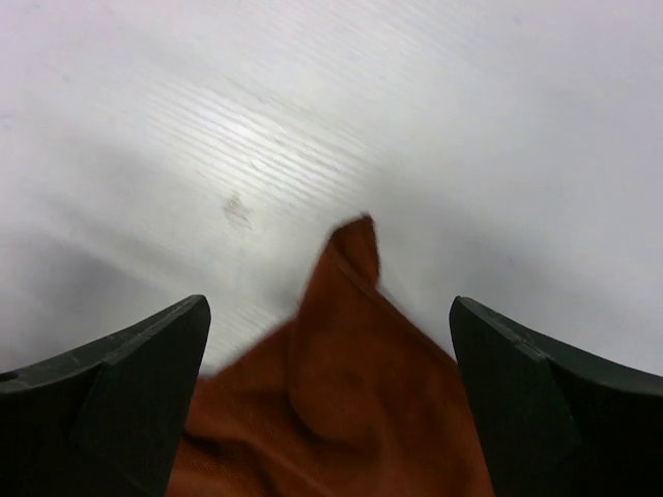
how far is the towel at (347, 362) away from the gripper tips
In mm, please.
71

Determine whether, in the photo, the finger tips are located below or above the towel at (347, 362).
above

